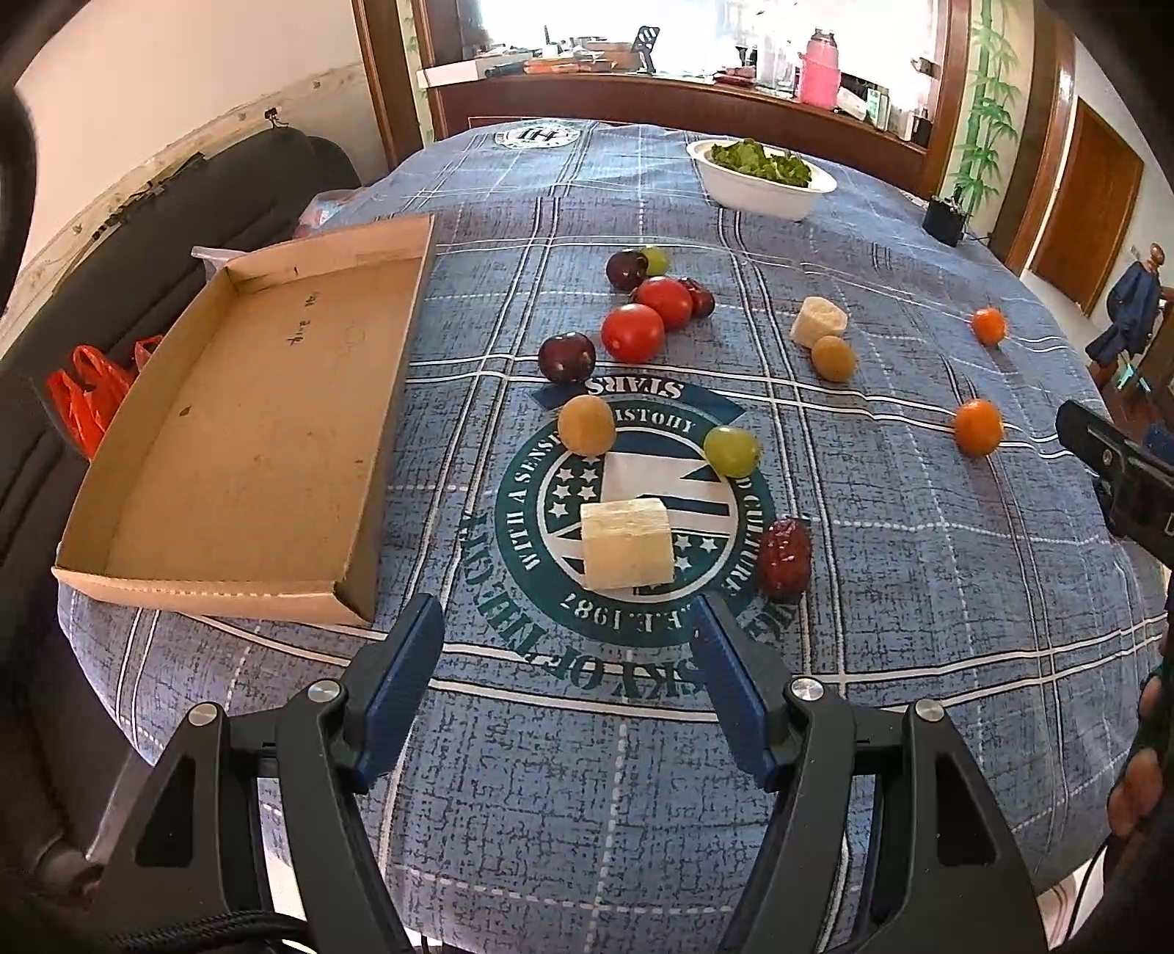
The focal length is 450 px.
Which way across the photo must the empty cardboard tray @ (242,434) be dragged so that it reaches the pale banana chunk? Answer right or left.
right
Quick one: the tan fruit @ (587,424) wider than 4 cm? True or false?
False
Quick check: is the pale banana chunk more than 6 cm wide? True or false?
False
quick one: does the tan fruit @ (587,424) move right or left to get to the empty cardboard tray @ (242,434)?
left
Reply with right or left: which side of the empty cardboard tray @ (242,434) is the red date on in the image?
right
